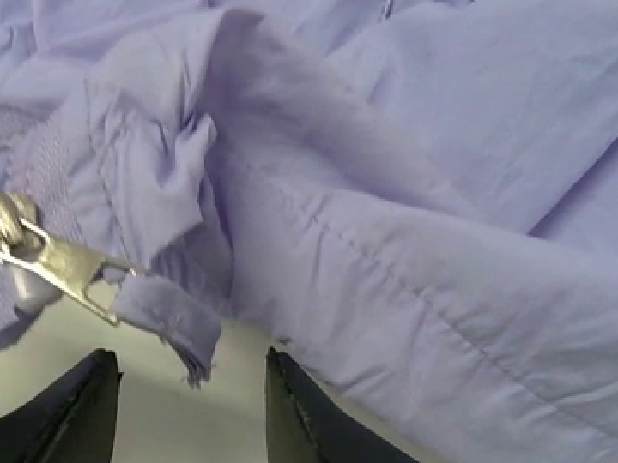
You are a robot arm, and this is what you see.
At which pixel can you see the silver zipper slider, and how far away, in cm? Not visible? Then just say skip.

(x=38, y=254), 10.4 cm

